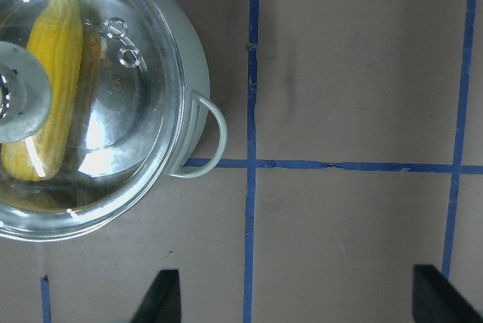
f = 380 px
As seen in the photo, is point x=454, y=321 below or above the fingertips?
below

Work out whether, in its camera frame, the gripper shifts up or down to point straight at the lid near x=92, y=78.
up

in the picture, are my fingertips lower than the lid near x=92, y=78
yes

